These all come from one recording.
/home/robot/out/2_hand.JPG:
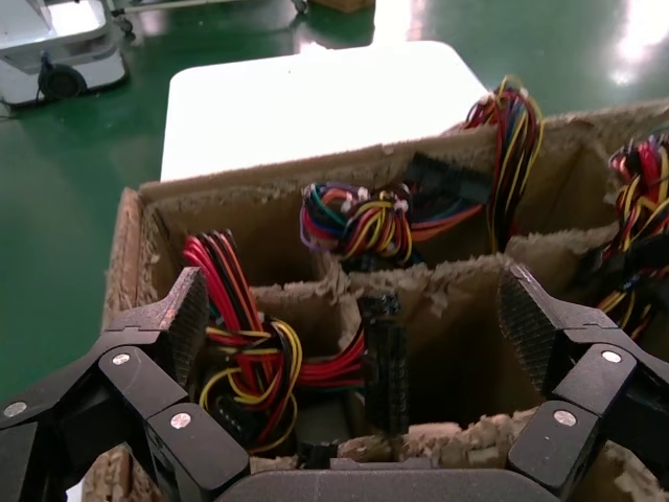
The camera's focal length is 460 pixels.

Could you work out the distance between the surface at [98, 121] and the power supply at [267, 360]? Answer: about 2156 millimeters
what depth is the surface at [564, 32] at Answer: about 2359 millimeters
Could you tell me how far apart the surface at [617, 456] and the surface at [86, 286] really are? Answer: about 1527 millimeters
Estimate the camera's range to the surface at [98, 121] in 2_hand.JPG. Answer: about 2001 millimeters
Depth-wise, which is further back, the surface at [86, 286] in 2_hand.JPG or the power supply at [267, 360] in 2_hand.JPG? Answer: the surface at [86, 286] in 2_hand.JPG
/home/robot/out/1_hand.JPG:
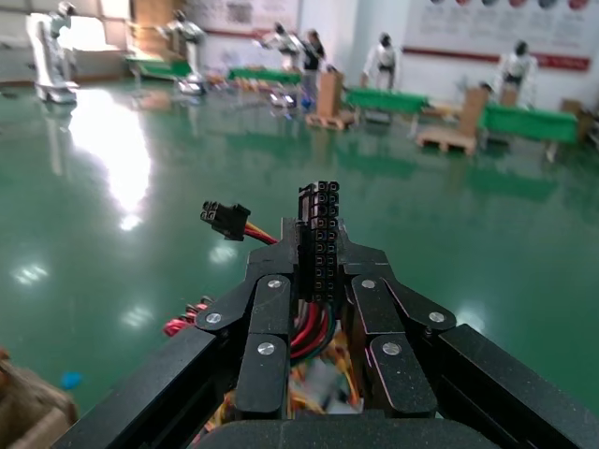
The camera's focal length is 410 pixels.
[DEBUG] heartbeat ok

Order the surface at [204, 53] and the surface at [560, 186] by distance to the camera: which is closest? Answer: the surface at [560, 186]
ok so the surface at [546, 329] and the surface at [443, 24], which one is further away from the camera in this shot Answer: the surface at [443, 24]
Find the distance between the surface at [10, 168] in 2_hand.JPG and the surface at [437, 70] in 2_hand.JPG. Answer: about 1785 millimeters
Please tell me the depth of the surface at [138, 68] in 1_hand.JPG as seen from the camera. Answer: about 6768 millimeters
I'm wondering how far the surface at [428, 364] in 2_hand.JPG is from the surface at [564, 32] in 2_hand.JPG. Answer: about 2631 millimeters
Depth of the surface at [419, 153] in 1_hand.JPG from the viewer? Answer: about 5243 millimeters
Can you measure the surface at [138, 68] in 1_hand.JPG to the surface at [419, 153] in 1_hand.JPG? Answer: about 4823 millimeters
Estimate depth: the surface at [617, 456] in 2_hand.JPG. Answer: about 181 millimeters
